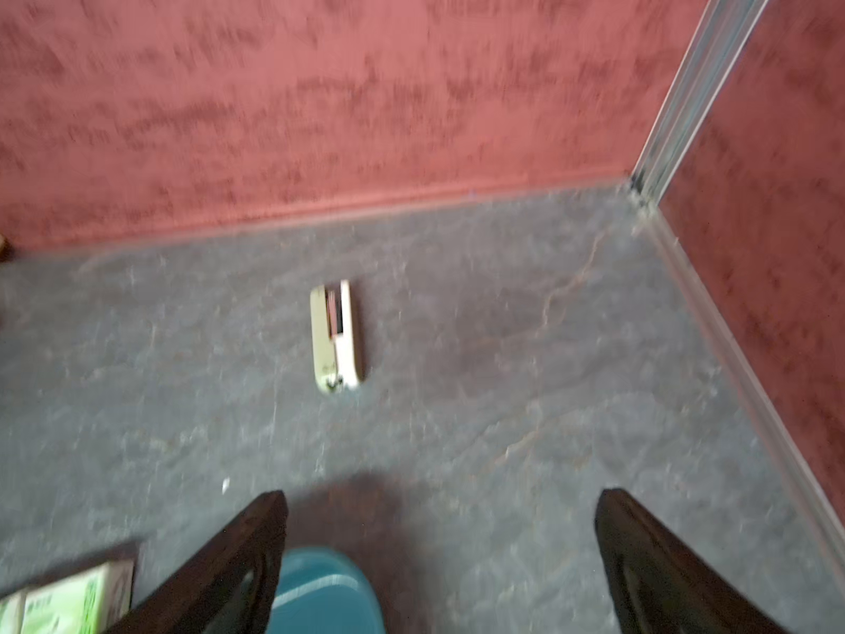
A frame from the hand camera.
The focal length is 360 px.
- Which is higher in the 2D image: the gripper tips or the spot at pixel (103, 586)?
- the gripper tips
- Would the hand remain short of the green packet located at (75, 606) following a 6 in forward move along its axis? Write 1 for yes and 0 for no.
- 0
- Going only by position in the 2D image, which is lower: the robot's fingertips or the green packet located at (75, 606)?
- the green packet located at (75, 606)
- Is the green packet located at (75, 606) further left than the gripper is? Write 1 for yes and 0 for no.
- 1
